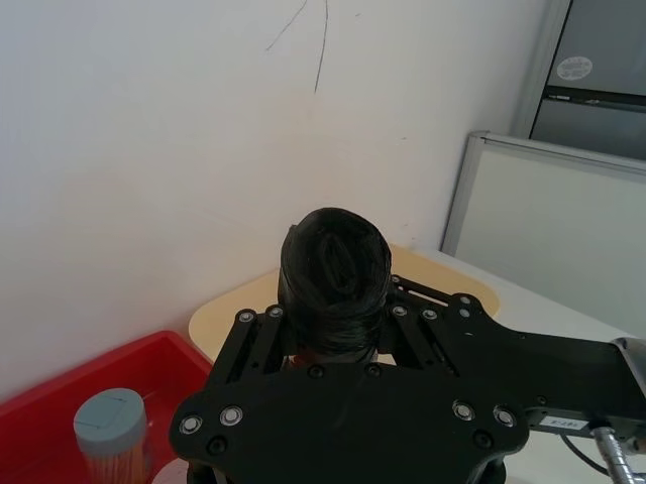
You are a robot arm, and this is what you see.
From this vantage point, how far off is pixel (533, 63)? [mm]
812 mm
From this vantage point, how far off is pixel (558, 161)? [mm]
684 mm
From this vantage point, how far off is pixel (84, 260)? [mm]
343 mm
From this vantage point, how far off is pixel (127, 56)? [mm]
309 mm
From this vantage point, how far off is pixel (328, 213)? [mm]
160 mm
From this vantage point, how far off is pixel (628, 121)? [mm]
735 mm
